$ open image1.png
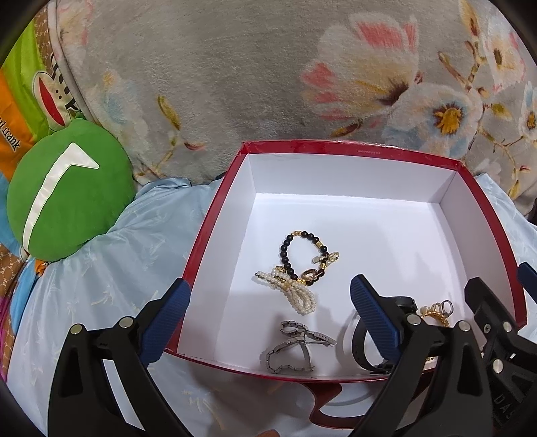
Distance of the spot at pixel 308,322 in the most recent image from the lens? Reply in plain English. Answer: Seen from the camera, the spot at pixel 308,322 in the most recent image lies at a depth of 185 millimeters.
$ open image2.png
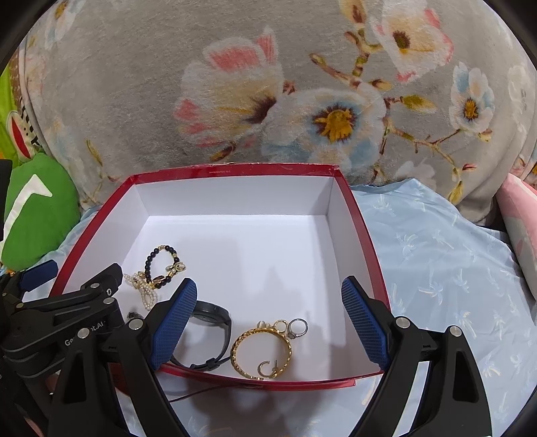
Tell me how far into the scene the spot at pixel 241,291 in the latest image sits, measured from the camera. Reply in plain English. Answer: Relative to the camera, the spot at pixel 241,291 in the latest image sits at a depth of 236 millimeters.
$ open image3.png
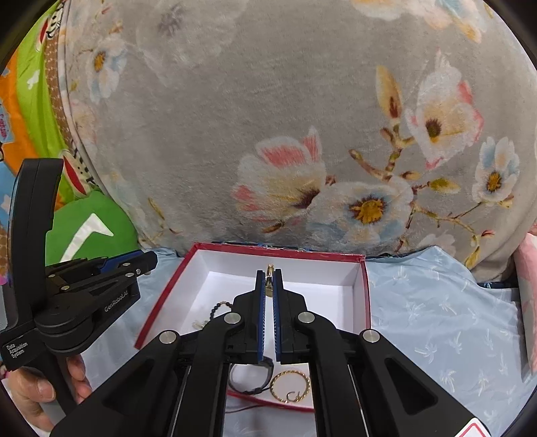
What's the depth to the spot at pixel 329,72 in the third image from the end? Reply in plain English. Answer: The camera sees the spot at pixel 329,72 in the third image from the end at a depth of 221 millimeters.
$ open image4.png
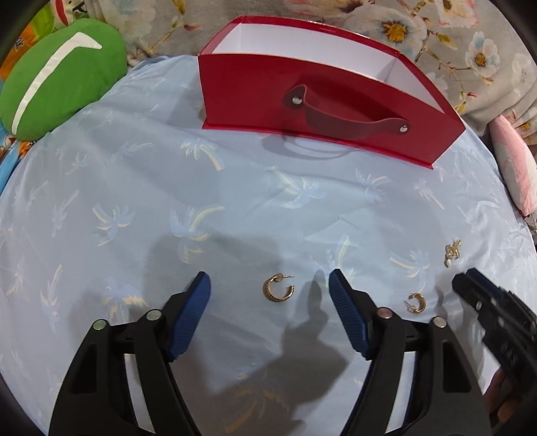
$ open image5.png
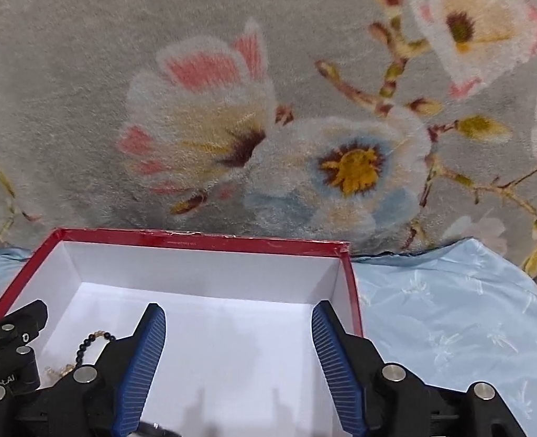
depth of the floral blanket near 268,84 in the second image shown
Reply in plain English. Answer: The floral blanket near 268,84 in the second image shown lies at roughly 253 millimeters from the camera.
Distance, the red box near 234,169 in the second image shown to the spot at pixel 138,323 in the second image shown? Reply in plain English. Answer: The straight-line distance between the red box near 234,169 in the second image shown and the spot at pixel 138,323 in the second image shown is 240 millimeters.
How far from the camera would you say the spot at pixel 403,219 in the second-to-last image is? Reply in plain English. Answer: The estimated depth of the spot at pixel 403,219 in the second-to-last image from the camera is 172 millimeters.
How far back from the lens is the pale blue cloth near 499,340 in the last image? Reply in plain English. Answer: The distance between the lens and the pale blue cloth near 499,340 in the last image is 301 millimeters.
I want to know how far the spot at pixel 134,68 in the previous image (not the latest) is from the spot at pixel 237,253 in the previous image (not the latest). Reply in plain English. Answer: A straight line from the spot at pixel 134,68 in the previous image (not the latest) to the spot at pixel 237,253 in the previous image (not the latest) would be 540 millimeters long.
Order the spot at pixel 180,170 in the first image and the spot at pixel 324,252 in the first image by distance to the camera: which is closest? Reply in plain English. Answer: Depth-wise, of the spot at pixel 180,170 in the first image and the spot at pixel 324,252 in the first image, the nearer is the spot at pixel 324,252 in the first image.
